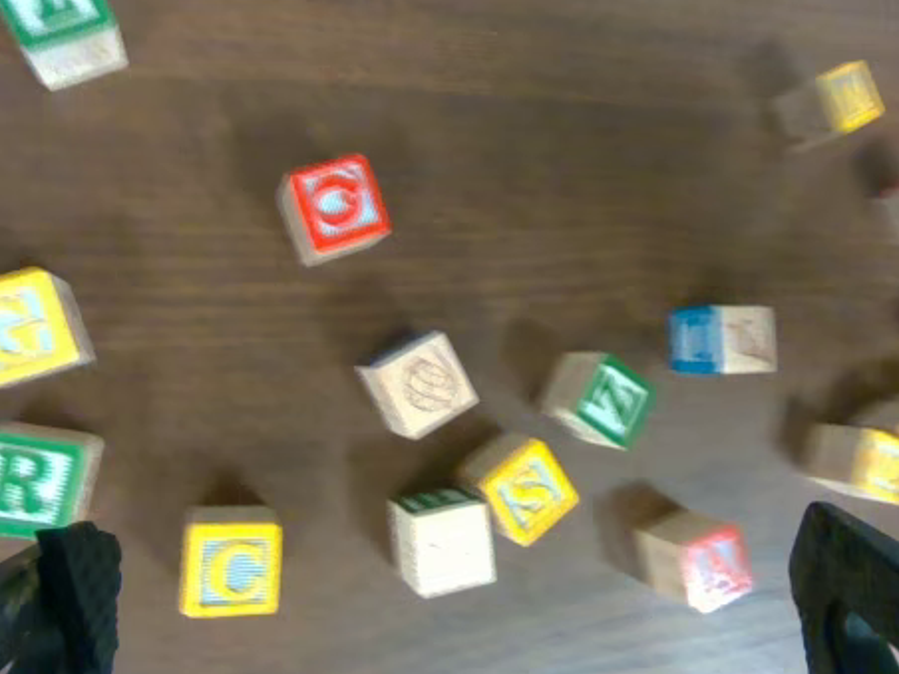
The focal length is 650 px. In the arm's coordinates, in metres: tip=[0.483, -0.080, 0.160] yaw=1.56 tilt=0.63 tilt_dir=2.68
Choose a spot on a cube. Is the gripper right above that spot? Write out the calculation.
Cube: pixel (231, 547)
Where the gripper would land: (301, 452)
Error right in the picture: about -0.026 m
Error up in the picture: about -0.028 m
Picture right, in the arm's axes = (cos(yaw), sin(yaw)) = (cos(1.56), sin(1.56)) = (0.011, 1.000)
Picture up, in the arm's axes = (-sin(yaw), cos(yaw)) = (-1.000, 0.011)
Move = error right * picture right + error up * picture up = -0.026 * (0.011, 1.000) + (-0.028) * (-1.000, 0.011) = (0.028, -0.026) m
Goal = tip + move = (0.483, -0.080) + (0.028, -0.026) = (0.511, -0.106) m
Length of the move = sqrt(0.028^2 + (-0.026)^2) = 0.038 m
Lined up (within 0.02 m)? 0.038 >= 0.02, so no
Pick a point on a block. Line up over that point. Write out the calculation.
Block: pixel (10, 323)
Where the gripper would land: (301, 452)
Error right in the picture: about -0.095 m
Error up in the picture: about 0.044 m
Picture right, in the arm's axes = (cos(yaw), sin(yaw)) = (cos(1.56), sin(1.56)) = (0.011, 1.000)
Picture up, in the arm's axes = (-sin(yaw), cos(yaw)) = (-1.000, 0.011)
Move = error right * picture right + error up * picture up = -0.095 * (0.011, 1.000) + 0.044 * (-1.000, 0.011) = (-0.045, -0.095) m
Goal = tip + move = (0.483, -0.080) + (-0.045, -0.095) = (0.438, -0.175) m
Length of the move = sqrt((-0.045)^2 + (-0.095)^2) = 0.105 m
Already lined up (within 0.02 m)? 0.105 >= 0.02, so no
